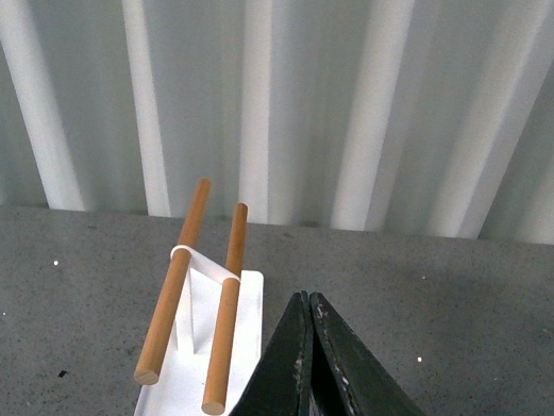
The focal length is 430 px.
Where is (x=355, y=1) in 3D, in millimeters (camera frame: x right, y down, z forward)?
(91, -239, 499)

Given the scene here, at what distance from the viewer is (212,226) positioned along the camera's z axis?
0.640 meters

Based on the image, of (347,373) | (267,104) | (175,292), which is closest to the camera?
(347,373)

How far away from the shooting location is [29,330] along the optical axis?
431 mm

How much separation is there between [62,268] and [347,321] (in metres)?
0.357

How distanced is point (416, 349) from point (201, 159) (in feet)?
1.245

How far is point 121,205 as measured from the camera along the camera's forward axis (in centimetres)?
68.4

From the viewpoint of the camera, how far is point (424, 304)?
0.514 m

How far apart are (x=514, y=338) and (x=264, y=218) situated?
353 millimetres

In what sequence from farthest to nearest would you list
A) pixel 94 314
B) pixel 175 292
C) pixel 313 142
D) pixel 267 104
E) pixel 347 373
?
pixel 313 142 > pixel 267 104 > pixel 94 314 > pixel 175 292 > pixel 347 373

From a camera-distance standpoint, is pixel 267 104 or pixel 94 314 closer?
pixel 94 314

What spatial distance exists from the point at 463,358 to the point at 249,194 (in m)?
0.348

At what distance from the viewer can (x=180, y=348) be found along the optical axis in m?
0.413

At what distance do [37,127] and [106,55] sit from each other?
13.4 centimetres

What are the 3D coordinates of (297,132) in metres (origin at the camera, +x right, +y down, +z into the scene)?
(0.027, -0.101, 0.577)

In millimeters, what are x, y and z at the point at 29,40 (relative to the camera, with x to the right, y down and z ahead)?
(-293, -198, 494)

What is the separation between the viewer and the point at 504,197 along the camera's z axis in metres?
0.643

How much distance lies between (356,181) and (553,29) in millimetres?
281

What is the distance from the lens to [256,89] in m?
0.534

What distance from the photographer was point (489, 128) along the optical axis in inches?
21.78

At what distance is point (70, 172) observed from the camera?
1.973 feet

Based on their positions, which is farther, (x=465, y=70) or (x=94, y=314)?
(x=465, y=70)

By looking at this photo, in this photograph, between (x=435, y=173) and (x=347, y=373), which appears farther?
(x=435, y=173)
